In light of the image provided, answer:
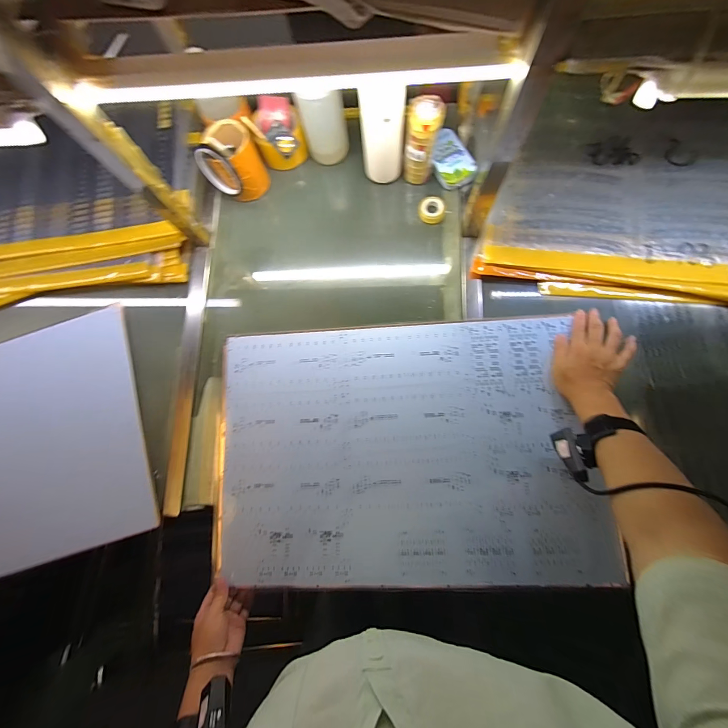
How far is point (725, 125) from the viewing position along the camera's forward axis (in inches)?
21.78

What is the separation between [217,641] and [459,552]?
367 millimetres

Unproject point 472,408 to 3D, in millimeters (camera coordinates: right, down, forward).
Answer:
(180, 74, 540)

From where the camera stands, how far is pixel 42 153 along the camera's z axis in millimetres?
653

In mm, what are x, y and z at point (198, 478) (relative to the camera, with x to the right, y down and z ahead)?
(-280, 194, 555)

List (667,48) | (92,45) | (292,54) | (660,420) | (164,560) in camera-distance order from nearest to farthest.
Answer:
(667,48), (92,45), (292,54), (660,420), (164,560)

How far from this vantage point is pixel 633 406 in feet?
1.809

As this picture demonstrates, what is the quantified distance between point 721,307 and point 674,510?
435 mm

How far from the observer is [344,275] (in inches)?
24.95

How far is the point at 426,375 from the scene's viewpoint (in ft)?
1.827

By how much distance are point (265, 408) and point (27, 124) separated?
45.4cm

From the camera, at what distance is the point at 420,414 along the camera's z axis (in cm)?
54.8

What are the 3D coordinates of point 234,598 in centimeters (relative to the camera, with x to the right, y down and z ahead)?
(-20.4, 37.2, 51.9)

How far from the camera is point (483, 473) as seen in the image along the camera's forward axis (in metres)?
0.522

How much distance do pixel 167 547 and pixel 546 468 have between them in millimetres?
1113

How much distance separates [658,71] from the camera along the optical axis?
1.015ft

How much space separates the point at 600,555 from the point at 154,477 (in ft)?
2.331

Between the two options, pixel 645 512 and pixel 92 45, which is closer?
pixel 645 512

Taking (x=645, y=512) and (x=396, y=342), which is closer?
(x=645, y=512)

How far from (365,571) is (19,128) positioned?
2.375ft

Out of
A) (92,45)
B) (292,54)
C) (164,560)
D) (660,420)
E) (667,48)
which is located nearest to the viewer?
(667,48)

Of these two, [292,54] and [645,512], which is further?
[292,54]

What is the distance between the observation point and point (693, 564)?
0.260m
